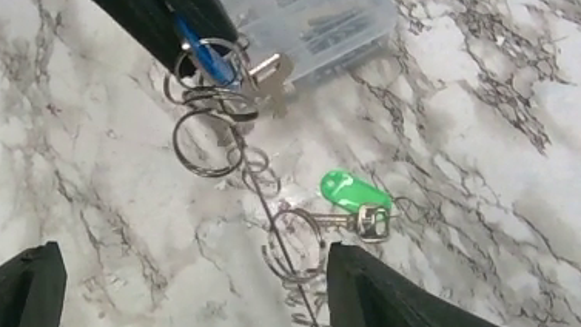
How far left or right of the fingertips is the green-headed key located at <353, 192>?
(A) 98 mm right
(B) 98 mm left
A
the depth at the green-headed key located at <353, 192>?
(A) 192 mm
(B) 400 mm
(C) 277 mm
B
